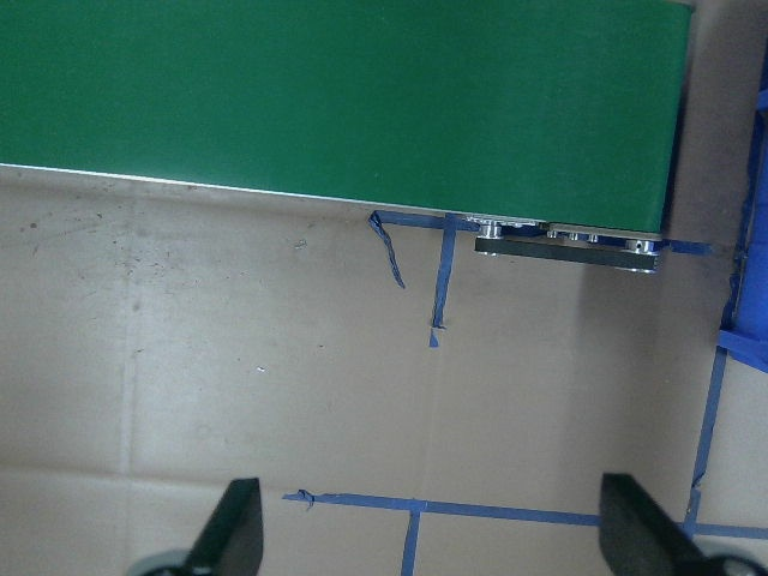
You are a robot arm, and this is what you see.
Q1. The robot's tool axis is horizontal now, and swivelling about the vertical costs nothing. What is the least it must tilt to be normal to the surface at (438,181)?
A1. 89°.

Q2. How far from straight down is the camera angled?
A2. 7°.

